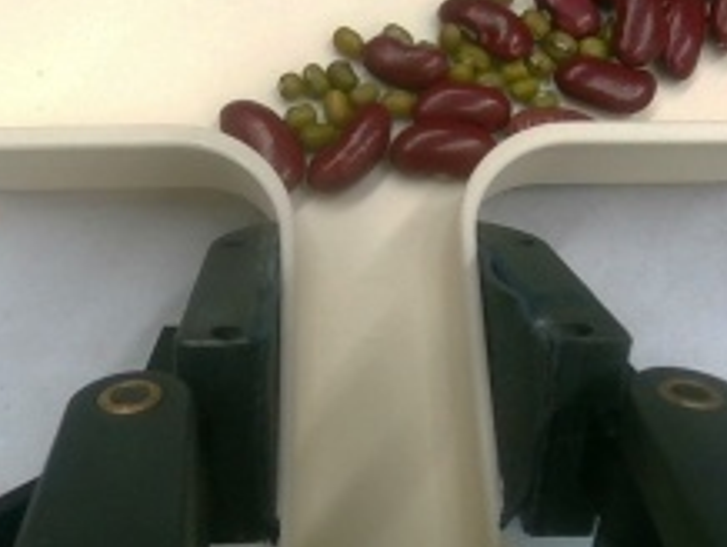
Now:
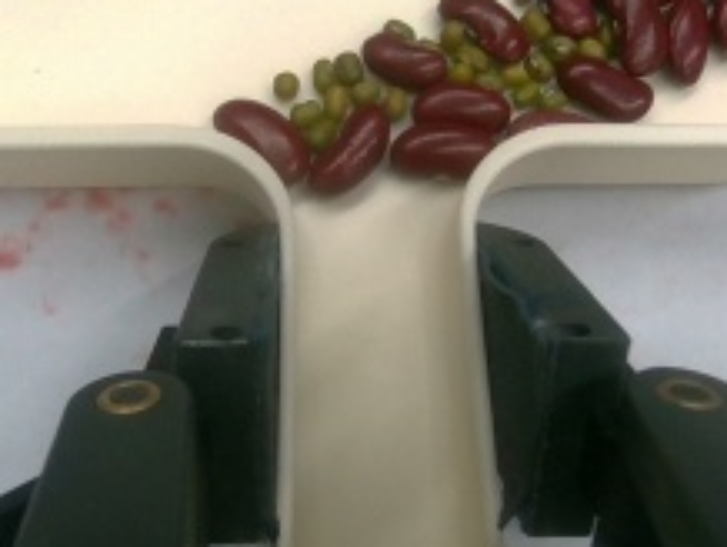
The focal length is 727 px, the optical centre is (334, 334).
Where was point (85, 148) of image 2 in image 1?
moved
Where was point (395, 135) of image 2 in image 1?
moved
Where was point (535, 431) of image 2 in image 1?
on the gripper
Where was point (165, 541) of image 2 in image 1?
on the gripper
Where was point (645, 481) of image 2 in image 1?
on the gripper
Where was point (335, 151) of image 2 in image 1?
moved
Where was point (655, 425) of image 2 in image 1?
on the gripper
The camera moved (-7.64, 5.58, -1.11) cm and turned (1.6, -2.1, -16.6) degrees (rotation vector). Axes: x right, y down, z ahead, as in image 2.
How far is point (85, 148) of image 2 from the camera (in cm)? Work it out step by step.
Match in image 1: it moved, so can't triangulate
Depth by eye ≈ 9.0 cm
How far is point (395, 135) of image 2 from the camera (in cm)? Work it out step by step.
Match in image 1: it moved, so can't triangulate
Depth by eye ≈ 10.9 cm
